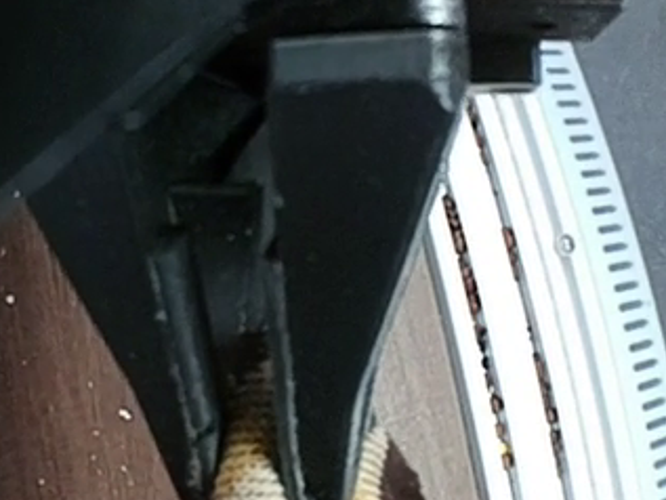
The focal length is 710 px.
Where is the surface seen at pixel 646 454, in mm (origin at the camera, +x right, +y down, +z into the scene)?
(171, 111, 350)

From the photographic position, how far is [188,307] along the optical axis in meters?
0.089

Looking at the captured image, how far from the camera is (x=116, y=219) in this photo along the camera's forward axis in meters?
0.082

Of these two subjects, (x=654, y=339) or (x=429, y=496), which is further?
(x=654, y=339)

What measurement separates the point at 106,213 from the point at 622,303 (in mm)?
345

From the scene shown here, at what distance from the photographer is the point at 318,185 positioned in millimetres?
77

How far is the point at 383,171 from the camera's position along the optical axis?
0.075 meters

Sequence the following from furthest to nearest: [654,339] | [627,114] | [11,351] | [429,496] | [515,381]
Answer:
[627,114] > [654,339] > [515,381] > [429,496] > [11,351]

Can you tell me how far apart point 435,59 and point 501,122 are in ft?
1.067

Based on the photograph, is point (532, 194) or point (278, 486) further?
point (532, 194)

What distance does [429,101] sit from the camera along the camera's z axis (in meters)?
0.071

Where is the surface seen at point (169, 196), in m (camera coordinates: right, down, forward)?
(-0.020, -0.007, 0.086)

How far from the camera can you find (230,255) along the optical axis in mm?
97

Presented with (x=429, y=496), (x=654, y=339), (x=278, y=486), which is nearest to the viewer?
(x=278, y=486)

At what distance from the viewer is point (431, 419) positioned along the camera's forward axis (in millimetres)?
328

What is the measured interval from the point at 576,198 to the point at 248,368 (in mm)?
318

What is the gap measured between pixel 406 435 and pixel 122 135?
10.68 inches

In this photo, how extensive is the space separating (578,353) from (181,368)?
1.006 feet

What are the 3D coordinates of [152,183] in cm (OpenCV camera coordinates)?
(-2.1, -0.8, 8.2)

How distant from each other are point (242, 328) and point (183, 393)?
14mm

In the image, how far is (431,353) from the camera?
1.104 ft

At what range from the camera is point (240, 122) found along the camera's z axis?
9.5cm
